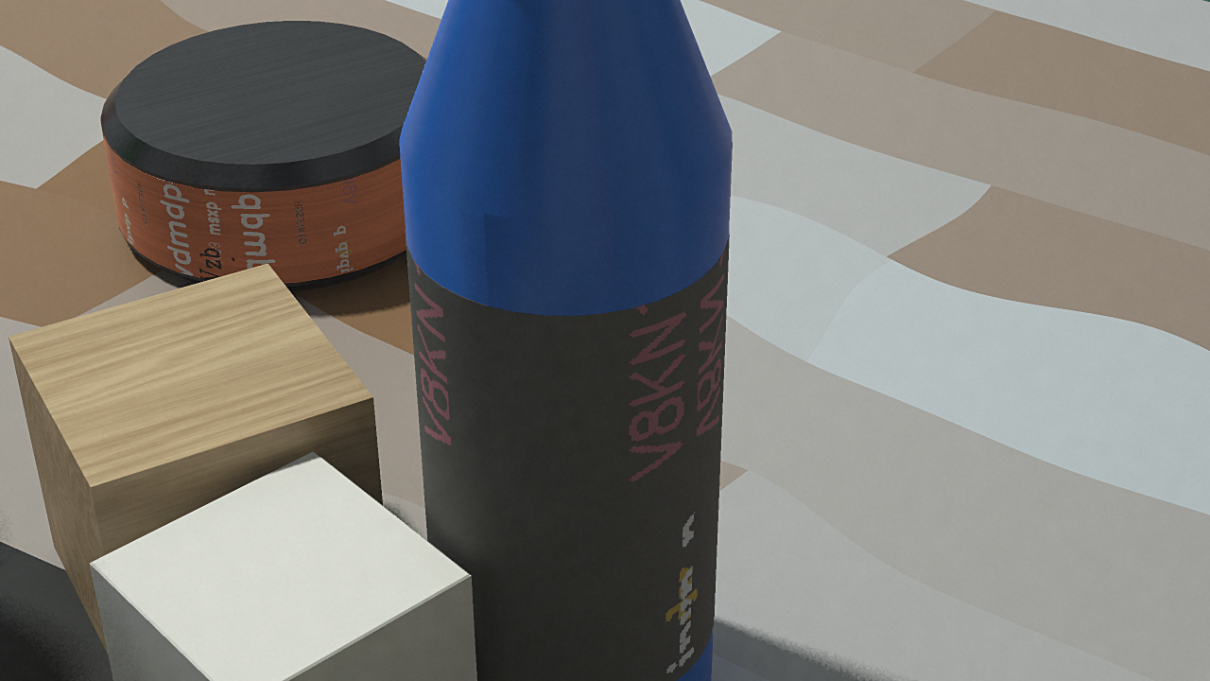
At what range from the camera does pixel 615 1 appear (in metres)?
0.263

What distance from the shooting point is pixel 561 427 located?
288 mm

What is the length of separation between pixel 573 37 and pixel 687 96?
21 millimetres

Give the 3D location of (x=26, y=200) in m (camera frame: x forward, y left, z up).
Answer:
(0.494, 0.149, 0.036)

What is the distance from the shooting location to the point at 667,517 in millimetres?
306

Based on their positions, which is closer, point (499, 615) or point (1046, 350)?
point (499, 615)

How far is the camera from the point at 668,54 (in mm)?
270

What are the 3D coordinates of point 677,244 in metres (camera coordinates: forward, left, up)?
(0.277, -0.010, 0.014)

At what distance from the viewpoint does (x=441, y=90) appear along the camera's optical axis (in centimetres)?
27.3

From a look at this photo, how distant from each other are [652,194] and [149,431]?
0.356 ft

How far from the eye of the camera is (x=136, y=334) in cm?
35.2

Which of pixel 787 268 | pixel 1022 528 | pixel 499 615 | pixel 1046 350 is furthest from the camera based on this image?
pixel 787 268

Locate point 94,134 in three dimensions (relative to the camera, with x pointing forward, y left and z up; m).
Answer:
(0.523, 0.140, 0.056)

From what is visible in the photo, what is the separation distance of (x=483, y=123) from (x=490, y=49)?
0.010 metres

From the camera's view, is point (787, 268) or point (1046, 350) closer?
point (1046, 350)

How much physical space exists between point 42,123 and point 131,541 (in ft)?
0.777

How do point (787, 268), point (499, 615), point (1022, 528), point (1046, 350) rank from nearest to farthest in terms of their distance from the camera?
point (499, 615) → point (1022, 528) → point (1046, 350) → point (787, 268)

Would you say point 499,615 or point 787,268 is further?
point 787,268

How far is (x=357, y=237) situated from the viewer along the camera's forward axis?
1.481 ft

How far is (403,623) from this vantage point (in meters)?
0.301

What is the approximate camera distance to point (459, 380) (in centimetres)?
29.1

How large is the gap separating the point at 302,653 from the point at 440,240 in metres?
0.068

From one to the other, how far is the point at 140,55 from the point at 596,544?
317mm
